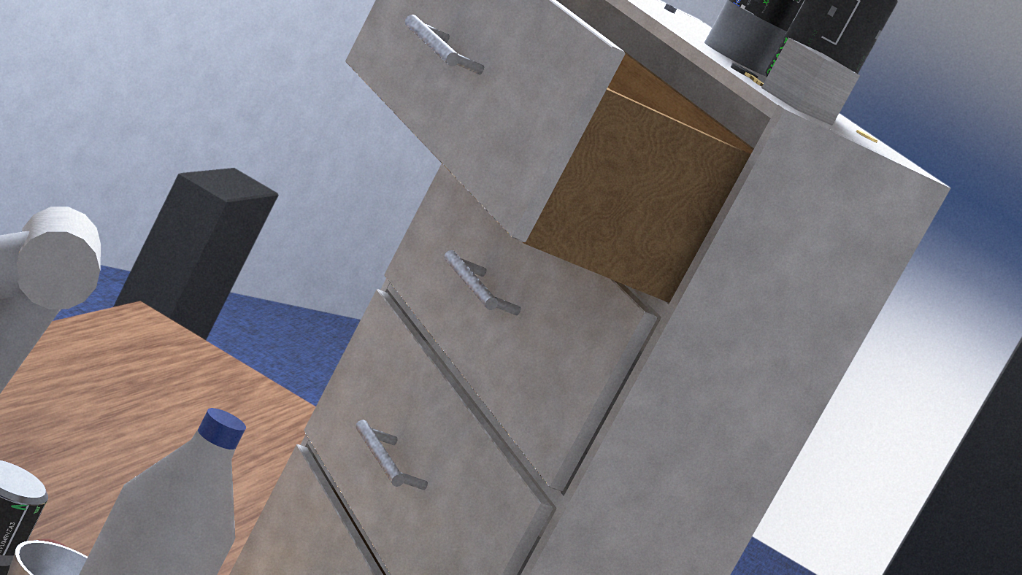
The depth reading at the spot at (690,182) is 1.61 metres.
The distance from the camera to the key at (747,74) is 1.71 metres.
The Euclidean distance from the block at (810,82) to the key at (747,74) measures 0.08 metres.
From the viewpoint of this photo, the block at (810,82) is 1.64 metres away.
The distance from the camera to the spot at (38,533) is 2.03 metres.
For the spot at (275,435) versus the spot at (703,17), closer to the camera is the spot at (275,435).
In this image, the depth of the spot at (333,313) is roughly 6.28 metres.
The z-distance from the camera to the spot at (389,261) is 6.33 metres.
